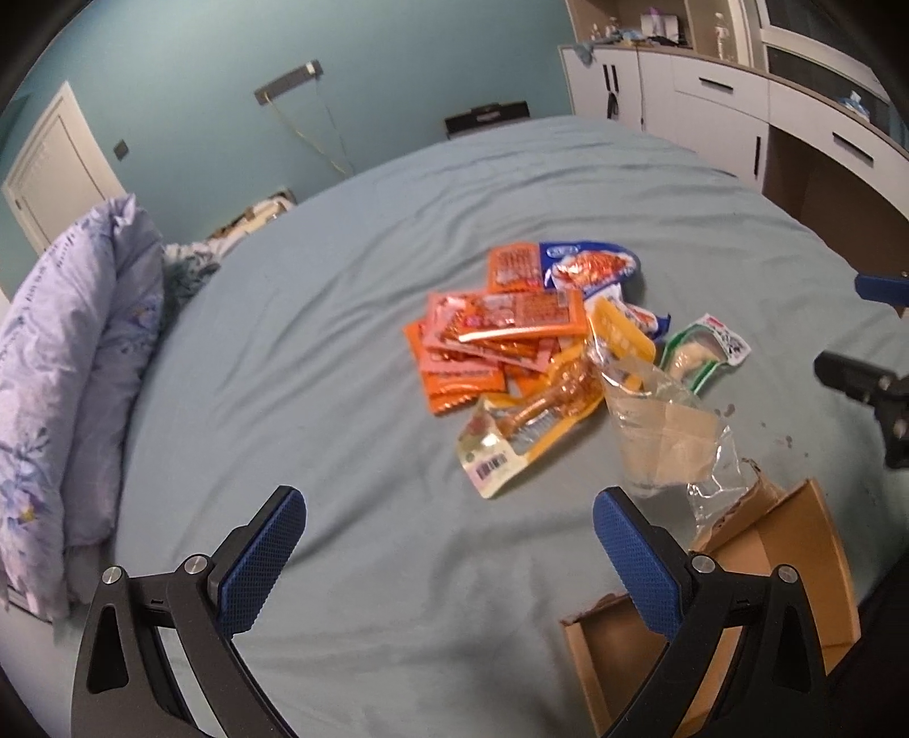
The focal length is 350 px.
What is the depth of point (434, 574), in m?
0.219
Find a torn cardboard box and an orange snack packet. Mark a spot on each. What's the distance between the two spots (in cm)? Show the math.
Torn cardboard box: pixel (623, 665), depth ≈ 14.7 cm
Orange snack packet: pixel (516, 316), depth ≈ 29.4 cm
Gap in the image plane ≈ 24.0 cm
Depth gap = 29.4 - 14.7 = 14.7 cm
Straight-line distance = √(gap in the image plane² + depth gap²) = √(24.0² + 14.7²) = 28.1 cm
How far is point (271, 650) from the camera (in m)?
0.199
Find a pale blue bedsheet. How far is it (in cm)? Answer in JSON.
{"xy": [418, 603], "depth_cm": 20.8}
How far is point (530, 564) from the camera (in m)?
0.207
